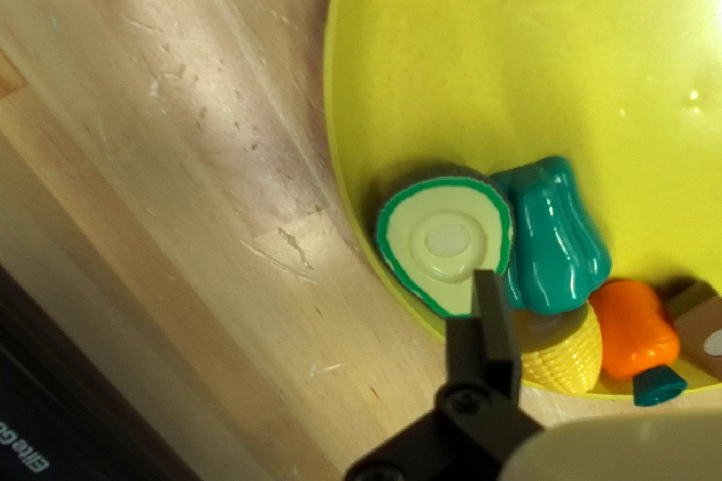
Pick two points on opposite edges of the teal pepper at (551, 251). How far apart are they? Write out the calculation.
Actual span ≈ 5.7 cm
Edge pixels: (527, 164), (568, 310)
Span in pixels = √((568 - 527)² + (310 - 164)²) = 152 px
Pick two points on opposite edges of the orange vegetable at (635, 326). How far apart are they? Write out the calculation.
Actual span ≈ 3.8 cm
Edge pixels: (626, 280), (644, 371)
Span in pixels = √((644 - 626)² + (371 - 280)²) = 93 px
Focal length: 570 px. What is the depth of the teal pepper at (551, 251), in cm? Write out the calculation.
Depth = focal length × actual span / span in pixels = 570 × 5.7 / 152 = 21.4 cm
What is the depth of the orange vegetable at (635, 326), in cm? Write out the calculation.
Depth = focal length × actual span / span in pixels = 570 × 3.8 / 93 = 23.3 cm
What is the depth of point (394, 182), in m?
0.208
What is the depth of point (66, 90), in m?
0.189
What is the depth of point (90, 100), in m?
0.191
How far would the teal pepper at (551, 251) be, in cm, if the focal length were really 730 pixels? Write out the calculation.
Depth = focal length × actual span / span in pixels = 730 × 5.7 / 152 = 27.4 cm
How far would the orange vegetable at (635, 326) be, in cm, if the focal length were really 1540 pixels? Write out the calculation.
Depth = focal length × actual span / span in pixels = 1540 × 3.8 / 93 = 62.9 cm
